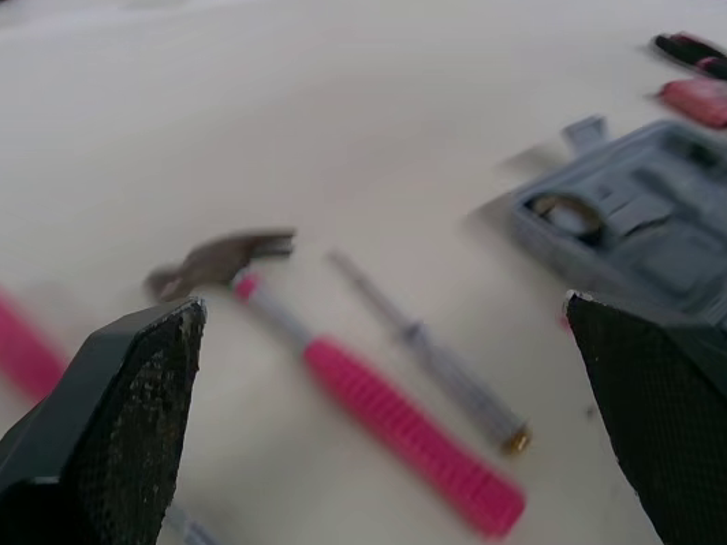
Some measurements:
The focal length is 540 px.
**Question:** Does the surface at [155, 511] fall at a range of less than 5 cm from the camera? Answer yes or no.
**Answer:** no

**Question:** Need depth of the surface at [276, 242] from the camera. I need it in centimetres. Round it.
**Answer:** 26 cm

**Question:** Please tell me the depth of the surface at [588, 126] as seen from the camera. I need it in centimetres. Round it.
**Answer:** 37 cm

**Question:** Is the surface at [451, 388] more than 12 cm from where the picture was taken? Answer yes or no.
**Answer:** yes

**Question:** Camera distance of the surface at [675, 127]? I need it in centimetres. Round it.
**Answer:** 38 cm

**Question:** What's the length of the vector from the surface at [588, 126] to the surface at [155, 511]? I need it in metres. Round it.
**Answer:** 0.37 m

